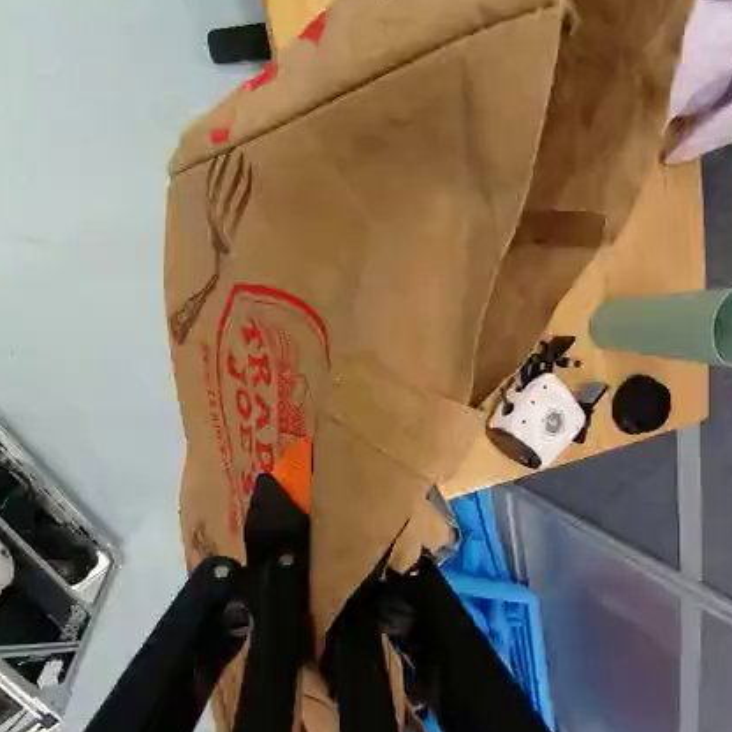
Give me the width of the black disc, please. I need it in centimetres.
8.8 cm

Find the distance between the black disc and the camera. I need it in centimetres.
62.8 cm

